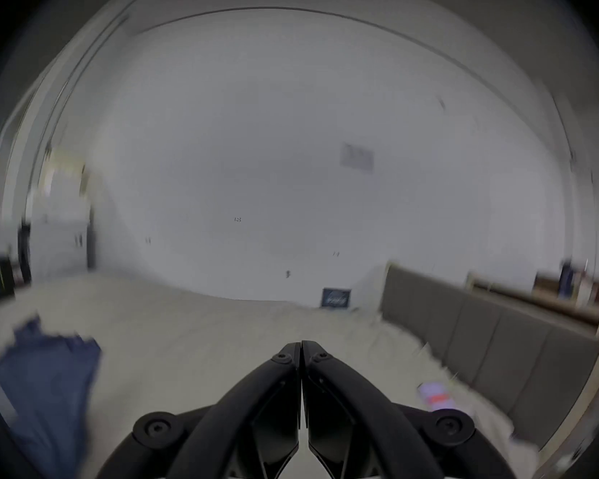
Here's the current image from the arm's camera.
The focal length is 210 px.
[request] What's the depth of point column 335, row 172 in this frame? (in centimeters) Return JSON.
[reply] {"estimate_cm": 120.8}
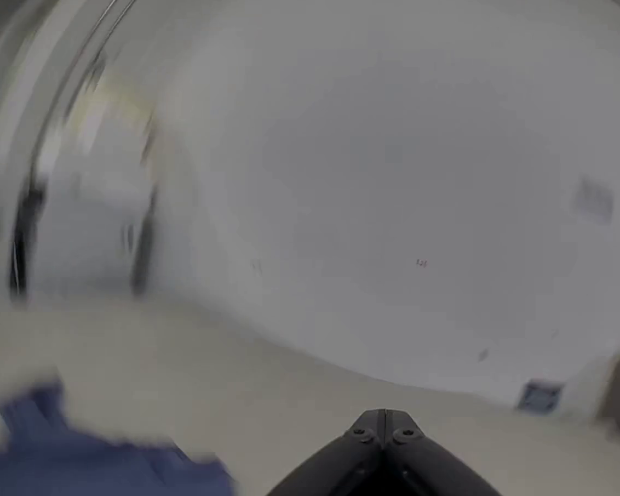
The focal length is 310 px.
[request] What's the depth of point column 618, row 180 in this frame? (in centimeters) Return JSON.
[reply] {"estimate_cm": 86.7}
